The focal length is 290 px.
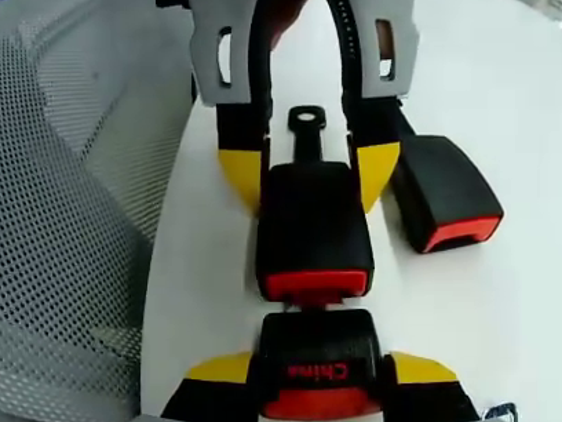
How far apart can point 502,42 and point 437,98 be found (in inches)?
12.90

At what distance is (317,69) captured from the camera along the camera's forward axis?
27.5 cm

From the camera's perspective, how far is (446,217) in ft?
0.43

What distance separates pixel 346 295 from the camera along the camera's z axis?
0.14m

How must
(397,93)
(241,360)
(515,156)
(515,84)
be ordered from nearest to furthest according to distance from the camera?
(241,360), (397,93), (515,156), (515,84)

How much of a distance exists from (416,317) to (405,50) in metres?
0.13

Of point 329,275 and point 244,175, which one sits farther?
point 244,175

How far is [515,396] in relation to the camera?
95 mm

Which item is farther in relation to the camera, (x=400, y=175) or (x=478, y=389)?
(x=400, y=175)

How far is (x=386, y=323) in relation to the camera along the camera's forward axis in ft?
0.44

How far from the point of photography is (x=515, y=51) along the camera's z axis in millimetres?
323

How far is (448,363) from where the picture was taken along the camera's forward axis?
117 millimetres

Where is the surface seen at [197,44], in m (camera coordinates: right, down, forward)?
(-0.037, -0.071, 0.107)

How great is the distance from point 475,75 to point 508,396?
0.34 metres

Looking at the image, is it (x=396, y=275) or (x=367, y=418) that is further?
(x=396, y=275)

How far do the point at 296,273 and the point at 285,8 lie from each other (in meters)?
0.13

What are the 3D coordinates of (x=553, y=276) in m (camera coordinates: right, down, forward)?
(0.181, 0.045, 0.128)

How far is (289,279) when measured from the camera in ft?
0.42

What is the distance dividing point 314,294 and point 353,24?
0.408 ft

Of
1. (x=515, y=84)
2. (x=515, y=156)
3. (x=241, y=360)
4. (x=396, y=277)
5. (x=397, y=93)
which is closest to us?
(x=241, y=360)

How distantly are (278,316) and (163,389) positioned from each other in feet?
0.26

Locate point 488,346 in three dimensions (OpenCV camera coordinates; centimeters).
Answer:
(11.0, 7.5, 11.6)

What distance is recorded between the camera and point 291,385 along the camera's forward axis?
9.8 cm
